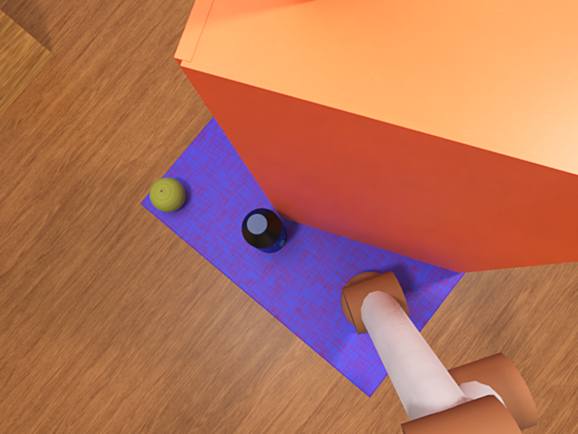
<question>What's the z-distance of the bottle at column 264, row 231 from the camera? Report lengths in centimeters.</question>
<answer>65.2</answer>
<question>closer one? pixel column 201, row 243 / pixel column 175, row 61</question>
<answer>pixel column 201, row 243</answer>
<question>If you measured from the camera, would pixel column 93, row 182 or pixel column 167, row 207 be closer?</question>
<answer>pixel column 167, row 207</answer>
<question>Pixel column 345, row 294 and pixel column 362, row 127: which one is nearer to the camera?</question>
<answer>pixel column 362, row 127</answer>
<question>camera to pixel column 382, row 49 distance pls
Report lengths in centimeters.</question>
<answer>24.1</answer>
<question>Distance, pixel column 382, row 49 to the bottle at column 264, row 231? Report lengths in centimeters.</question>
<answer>43.5</answer>
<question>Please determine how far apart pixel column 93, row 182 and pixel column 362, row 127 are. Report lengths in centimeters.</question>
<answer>157.9</answer>
